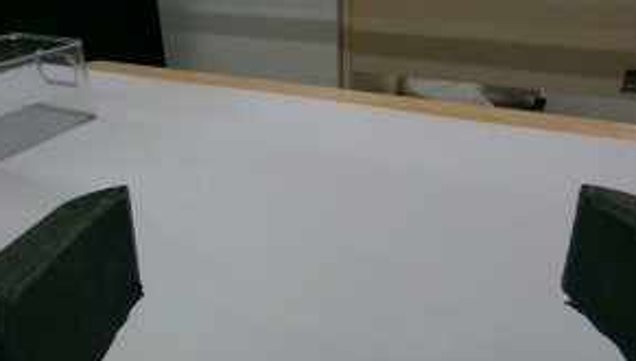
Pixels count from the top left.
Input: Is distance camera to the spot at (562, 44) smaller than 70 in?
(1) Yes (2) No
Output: 1
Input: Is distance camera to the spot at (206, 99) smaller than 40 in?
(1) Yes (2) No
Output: 1
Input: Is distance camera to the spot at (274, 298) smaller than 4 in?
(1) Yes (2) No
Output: 2
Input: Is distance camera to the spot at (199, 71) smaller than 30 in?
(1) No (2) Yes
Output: 1
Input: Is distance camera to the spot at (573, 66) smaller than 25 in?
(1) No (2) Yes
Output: 1
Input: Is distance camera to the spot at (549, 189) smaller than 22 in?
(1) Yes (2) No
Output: 1
